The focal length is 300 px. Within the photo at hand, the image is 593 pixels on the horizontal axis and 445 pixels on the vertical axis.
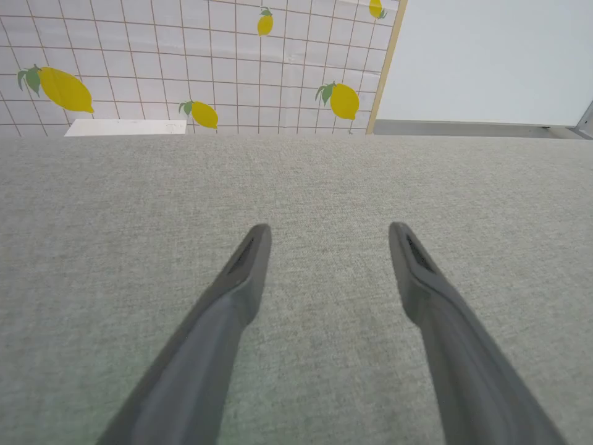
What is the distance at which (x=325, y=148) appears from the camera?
9.54 inches

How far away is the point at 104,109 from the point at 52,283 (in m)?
0.593

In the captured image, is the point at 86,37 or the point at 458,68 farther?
the point at 458,68

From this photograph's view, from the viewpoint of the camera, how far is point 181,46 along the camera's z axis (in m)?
0.547

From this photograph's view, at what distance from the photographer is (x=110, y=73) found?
0.553 m

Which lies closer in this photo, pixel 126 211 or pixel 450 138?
pixel 126 211

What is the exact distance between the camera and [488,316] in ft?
0.416

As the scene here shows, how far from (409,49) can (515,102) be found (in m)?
0.495

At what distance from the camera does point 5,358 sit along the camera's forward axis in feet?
0.325

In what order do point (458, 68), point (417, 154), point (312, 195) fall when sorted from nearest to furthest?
point (312, 195), point (417, 154), point (458, 68)

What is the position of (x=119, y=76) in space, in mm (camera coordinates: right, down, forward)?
(-319, -265, 560)

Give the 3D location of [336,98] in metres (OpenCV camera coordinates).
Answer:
(0.090, -0.278, 0.669)

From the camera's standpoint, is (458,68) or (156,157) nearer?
(156,157)

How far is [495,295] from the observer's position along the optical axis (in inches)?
5.39

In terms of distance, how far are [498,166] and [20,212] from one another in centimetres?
33.1

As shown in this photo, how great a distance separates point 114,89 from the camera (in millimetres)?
573

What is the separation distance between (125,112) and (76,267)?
1.909ft

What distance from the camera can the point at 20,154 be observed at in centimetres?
19.9

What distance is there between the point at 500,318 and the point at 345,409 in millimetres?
81

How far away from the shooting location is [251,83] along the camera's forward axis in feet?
2.014

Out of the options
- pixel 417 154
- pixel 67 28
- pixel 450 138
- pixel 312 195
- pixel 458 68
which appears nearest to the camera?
pixel 312 195

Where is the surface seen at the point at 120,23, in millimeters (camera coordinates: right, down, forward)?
(-292, -331, 506)

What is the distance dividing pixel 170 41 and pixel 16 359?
58.5cm
